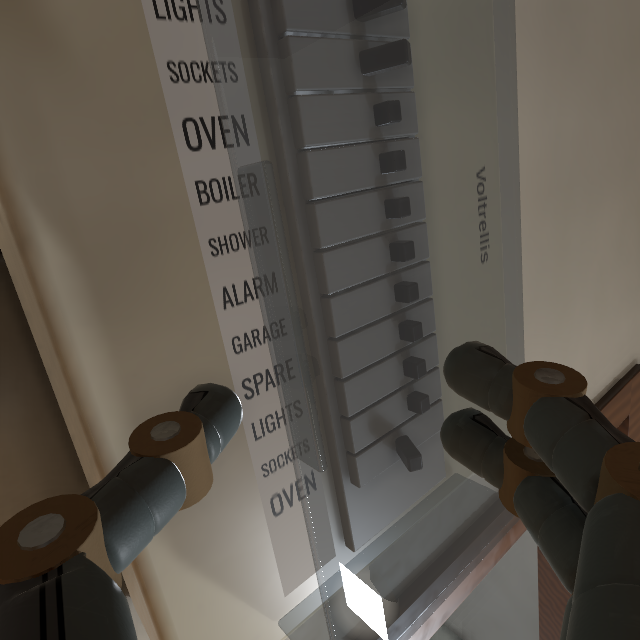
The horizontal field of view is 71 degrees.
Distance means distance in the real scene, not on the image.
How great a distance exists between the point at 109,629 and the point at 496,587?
1886mm

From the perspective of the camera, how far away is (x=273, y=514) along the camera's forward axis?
18.6 centimetres

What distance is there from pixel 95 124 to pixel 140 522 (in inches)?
4.20

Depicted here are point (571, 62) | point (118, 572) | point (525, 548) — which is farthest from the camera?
point (525, 548)

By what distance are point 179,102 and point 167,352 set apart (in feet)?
0.259

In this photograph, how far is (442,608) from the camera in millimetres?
406

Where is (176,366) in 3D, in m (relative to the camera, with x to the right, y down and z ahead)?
(-0.048, 0.016, 0.151)

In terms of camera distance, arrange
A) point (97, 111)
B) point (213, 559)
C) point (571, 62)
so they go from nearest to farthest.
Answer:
point (97, 111) < point (213, 559) < point (571, 62)

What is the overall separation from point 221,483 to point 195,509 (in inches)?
0.49

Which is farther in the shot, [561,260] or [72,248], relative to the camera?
[561,260]

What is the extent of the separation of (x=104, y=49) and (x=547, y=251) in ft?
1.468

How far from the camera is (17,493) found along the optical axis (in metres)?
0.194

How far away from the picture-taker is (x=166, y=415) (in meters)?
0.102

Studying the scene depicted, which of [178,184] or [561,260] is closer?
[178,184]

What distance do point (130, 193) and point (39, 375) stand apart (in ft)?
0.348

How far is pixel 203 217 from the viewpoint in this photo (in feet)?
0.491

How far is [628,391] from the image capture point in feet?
2.126

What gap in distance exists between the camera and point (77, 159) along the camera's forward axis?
0.125 metres

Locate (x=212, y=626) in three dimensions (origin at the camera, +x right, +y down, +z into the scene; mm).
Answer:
(-42, 119, 175)

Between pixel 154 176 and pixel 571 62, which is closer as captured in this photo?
pixel 154 176

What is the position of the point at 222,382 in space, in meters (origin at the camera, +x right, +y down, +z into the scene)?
(-0.035, 0.023, 0.163)

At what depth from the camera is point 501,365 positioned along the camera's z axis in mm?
97

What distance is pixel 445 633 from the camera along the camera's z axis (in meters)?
1.871
